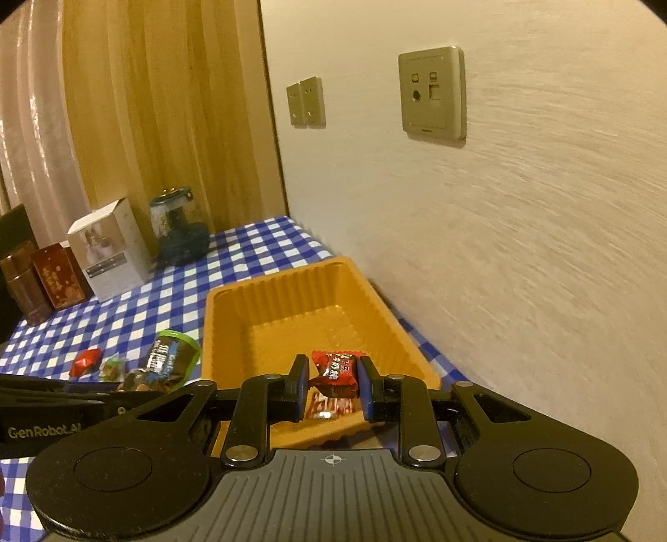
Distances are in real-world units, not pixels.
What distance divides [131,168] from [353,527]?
0.80 meters

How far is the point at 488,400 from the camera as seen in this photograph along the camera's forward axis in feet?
0.26

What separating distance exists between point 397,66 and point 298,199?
0.48 meters

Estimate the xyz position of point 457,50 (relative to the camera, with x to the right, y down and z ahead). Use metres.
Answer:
(0.104, -0.195, 0.184)

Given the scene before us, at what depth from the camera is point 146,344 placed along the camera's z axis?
1.446 feet

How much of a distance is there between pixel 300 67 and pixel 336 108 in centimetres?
15.9

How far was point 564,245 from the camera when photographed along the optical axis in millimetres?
174

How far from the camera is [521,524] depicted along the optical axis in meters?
0.03

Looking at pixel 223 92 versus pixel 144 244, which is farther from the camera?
pixel 144 244

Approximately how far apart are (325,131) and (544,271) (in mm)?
407

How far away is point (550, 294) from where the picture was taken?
198 millimetres

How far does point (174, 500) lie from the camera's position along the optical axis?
0.04 meters

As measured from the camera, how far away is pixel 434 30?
19.5 cm

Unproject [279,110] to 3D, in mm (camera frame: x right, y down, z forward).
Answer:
(-121, -419, 644)

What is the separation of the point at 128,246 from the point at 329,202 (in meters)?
0.44

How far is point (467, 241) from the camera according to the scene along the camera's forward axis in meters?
0.27

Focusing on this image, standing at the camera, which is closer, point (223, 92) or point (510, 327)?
point (510, 327)

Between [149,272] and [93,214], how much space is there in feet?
0.66

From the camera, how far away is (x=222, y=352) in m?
0.35

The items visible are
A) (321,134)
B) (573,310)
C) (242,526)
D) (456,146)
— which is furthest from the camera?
(321,134)

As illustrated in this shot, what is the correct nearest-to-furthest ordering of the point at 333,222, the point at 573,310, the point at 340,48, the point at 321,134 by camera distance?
the point at 573,310 → the point at 340,48 → the point at 321,134 → the point at 333,222

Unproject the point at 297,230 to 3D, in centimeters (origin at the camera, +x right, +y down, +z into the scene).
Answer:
(-7.9, -13.5, 72.2)

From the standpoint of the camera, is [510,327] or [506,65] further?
[510,327]
